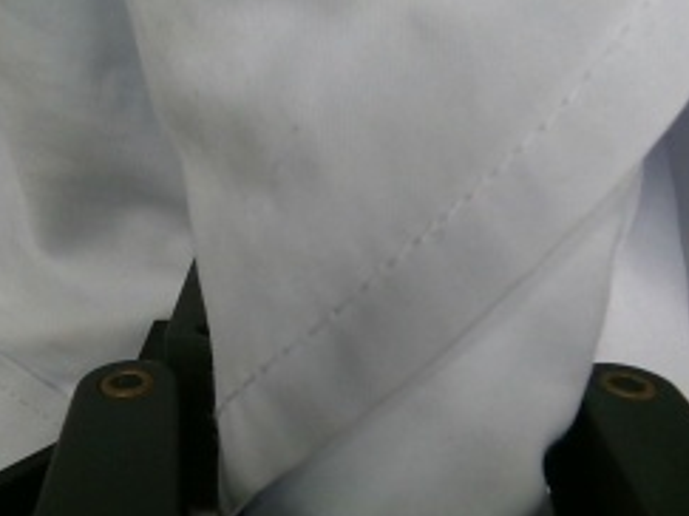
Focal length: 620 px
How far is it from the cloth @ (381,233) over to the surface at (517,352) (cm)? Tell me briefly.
They're about 1.9 centimeters apart.

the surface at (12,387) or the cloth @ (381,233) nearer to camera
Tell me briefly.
I'd say the cloth @ (381,233).

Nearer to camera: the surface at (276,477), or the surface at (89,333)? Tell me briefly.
Going with the surface at (276,477).

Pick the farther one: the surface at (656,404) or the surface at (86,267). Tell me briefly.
The surface at (86,267), it's more distant.

